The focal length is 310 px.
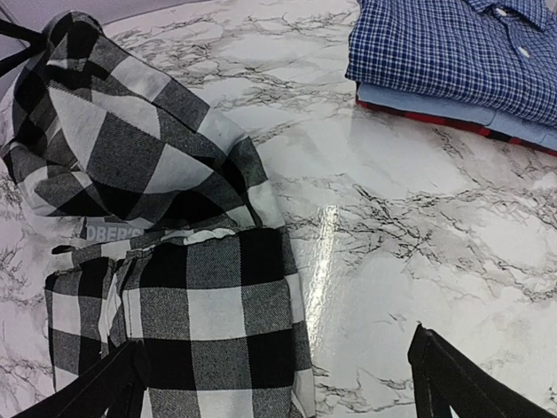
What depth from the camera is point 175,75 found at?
1.179 ft

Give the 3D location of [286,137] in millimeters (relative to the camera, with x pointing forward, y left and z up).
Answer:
(289, -7, 69)

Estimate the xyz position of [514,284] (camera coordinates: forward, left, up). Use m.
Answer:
(0.198, -0.199, -0.063)

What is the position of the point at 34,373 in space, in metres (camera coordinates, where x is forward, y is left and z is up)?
(0.236, 0.279, -0.190)

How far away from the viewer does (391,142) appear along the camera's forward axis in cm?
26.8

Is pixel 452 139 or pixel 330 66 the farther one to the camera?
pixel 330 66

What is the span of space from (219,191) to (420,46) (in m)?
0.19

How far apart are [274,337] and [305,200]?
0.12 metres

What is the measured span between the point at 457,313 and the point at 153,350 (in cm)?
23.2

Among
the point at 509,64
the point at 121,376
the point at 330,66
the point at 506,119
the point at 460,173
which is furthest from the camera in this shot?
the point at 330,66

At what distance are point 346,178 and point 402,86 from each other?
0.09 metres

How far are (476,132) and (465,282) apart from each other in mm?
145

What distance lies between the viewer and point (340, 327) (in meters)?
0.22

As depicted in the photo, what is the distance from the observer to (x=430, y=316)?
20.6cm

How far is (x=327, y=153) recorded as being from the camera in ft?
0.90

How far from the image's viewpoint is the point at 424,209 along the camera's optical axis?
0.783 feet

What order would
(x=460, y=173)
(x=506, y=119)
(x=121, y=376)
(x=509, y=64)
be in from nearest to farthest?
(x=121, y=376) < (x=509, y=64) < (x=506, y=119) < (x=460, y=173)

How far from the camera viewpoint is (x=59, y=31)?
0.600ft

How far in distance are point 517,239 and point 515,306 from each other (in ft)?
0.19

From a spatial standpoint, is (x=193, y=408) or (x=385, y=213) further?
(x=385, y=213)

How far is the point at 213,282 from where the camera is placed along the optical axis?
0.21m

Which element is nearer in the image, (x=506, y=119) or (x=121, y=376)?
(x=121, y=376)

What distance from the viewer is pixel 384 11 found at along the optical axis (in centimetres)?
20.0
